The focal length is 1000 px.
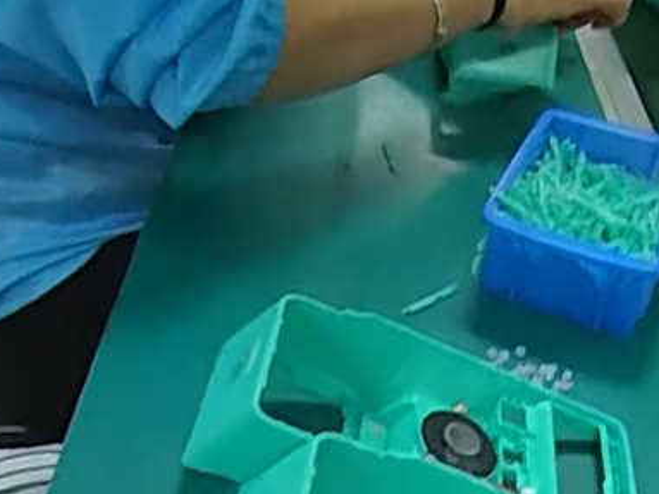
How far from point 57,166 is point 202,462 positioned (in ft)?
1.119

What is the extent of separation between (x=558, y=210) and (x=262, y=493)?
9.39 inches

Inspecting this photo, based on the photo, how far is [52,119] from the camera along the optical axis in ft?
2.115

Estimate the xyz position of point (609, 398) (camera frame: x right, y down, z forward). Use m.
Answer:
(0.138, 0.074, 0.494)

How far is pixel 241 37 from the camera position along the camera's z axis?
0.488m

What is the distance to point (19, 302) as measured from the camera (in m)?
0.722

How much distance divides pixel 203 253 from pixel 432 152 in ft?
0.775

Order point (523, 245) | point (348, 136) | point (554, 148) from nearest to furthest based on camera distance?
1. point (523, 245)
2. point (554, 148)
3. point (348, 136)

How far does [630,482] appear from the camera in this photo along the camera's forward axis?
44.6 centimetres

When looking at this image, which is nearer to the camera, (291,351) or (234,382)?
(234,382)

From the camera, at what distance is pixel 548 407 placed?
457 mm

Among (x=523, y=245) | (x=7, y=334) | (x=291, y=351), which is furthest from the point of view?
(x=7, y=334)

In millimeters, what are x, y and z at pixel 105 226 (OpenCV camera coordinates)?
(-162, -15, 731)

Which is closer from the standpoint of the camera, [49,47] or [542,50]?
[49,47]

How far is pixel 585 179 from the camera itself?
1.914ft

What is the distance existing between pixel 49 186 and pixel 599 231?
14.93 inches

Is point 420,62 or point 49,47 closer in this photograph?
point 49,47

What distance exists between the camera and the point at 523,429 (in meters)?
0.444

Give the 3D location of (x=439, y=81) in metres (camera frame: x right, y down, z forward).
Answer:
(0.078, -0.117, 0.709)

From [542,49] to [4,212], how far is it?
400mm

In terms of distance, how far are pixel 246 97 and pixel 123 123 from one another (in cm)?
16.4

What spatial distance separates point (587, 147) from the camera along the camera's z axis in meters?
0.614

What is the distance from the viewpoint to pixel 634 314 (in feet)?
1.708
